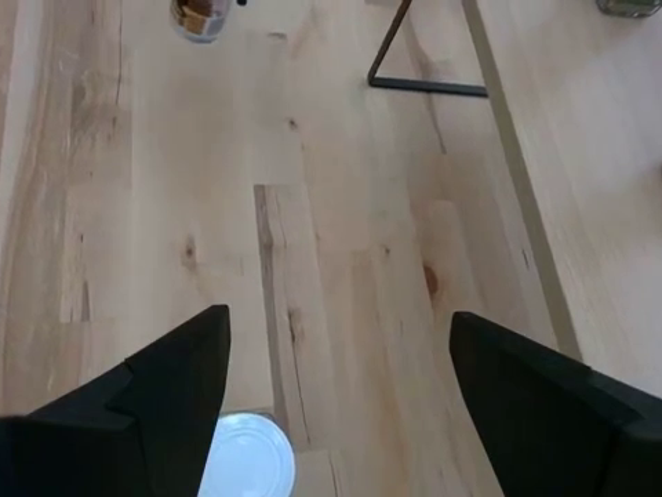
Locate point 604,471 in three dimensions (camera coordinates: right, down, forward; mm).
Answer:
(37, 31, 63)

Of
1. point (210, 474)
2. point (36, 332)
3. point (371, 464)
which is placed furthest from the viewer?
point (371, 464)

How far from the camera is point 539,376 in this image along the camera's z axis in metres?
0.076

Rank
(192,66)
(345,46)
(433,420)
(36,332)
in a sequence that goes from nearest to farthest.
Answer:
(36,332)
(433,420)
(192,66)
(345,46)

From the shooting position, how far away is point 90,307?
0.283m

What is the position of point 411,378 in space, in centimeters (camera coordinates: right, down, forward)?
(5.8, 9.5, 33.1)

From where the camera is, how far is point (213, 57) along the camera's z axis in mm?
381

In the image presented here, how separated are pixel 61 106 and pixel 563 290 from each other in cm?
35.5

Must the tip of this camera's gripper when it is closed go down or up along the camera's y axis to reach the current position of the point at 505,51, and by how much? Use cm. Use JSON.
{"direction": "up", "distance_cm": 13.1}

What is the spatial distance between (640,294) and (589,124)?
0.320ft

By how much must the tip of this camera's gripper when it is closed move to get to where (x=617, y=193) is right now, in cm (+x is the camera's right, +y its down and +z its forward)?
(14.8, -4.8, 13.7)

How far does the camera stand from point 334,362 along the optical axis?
12.56 inches

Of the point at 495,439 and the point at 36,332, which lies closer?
the point at 495,439

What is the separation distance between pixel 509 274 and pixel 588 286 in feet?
0.573

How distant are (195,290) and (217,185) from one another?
0.277 feet

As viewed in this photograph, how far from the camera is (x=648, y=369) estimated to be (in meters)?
0.210

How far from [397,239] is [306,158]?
10.1 centimetres

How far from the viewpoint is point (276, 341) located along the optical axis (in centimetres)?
31.2

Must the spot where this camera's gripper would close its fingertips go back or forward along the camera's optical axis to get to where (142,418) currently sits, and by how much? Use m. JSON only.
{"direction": "back", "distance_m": 0.051}

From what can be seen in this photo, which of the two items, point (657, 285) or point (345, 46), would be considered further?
point (345, 46)

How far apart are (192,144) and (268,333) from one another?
0.159 meters

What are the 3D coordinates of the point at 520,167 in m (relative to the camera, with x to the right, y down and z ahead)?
(0.097, -0.042, 0.238)

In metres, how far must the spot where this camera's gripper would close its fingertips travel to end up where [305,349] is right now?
0.214

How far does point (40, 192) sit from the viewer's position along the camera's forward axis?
0.299 m

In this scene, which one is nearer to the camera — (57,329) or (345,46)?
(57,329)

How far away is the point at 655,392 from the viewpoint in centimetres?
20.7

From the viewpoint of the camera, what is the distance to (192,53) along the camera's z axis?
1.234 ft
